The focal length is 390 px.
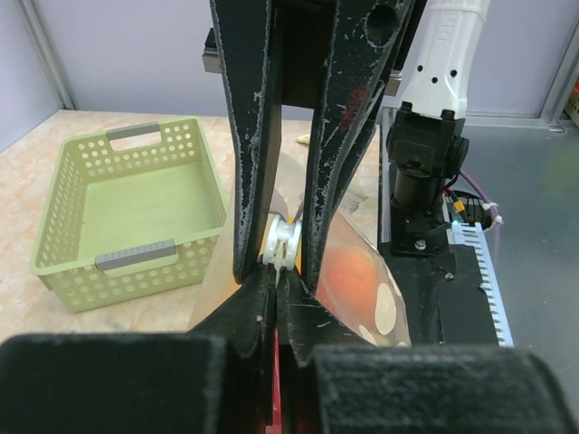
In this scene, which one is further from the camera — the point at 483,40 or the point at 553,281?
the point at 483,40

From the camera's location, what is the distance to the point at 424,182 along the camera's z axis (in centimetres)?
49.5

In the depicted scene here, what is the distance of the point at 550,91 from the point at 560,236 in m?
0.346

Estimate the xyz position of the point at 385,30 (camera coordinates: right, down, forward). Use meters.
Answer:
(0.024, -0.048, 0.100)

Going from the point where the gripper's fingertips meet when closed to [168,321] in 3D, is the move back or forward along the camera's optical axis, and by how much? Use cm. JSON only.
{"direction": "forward", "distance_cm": 27.7}

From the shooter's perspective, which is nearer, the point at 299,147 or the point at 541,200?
the point at 541,200

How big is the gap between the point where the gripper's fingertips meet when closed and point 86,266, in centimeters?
30.3

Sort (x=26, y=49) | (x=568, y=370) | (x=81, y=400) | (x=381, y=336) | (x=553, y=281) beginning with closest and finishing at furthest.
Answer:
(x=81, y=400)
(x=381, y=336)
(x=568, y=370)
(x=553, y=281)
(x=26, y=49)

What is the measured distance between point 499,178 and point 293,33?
59.0 cm

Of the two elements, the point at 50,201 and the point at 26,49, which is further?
the point at 26,49

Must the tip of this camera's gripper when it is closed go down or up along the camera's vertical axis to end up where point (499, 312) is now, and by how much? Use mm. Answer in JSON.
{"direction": "down", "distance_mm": 82}

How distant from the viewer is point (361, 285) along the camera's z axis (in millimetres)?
171

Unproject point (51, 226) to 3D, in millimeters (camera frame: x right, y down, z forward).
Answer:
(-279, 11, 445)

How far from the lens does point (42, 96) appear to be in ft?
2.791

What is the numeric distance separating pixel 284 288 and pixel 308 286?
0.015 m

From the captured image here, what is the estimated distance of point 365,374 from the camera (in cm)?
3.2

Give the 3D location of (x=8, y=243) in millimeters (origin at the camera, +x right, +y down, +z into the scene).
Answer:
(-395, 38, 530)

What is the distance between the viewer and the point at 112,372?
0.104 feet

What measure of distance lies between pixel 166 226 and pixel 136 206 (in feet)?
0.243

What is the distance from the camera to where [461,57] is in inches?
16.25

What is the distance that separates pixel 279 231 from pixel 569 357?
1.304ft

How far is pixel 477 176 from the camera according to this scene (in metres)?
0.616

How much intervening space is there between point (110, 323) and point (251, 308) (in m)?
0.394

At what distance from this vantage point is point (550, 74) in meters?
0.702

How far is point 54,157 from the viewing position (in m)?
0.703

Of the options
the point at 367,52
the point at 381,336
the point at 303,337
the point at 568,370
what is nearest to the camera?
the point at 303,337

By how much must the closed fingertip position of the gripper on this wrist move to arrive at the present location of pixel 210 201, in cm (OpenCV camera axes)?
(-11.4, -4.3, 43.7)
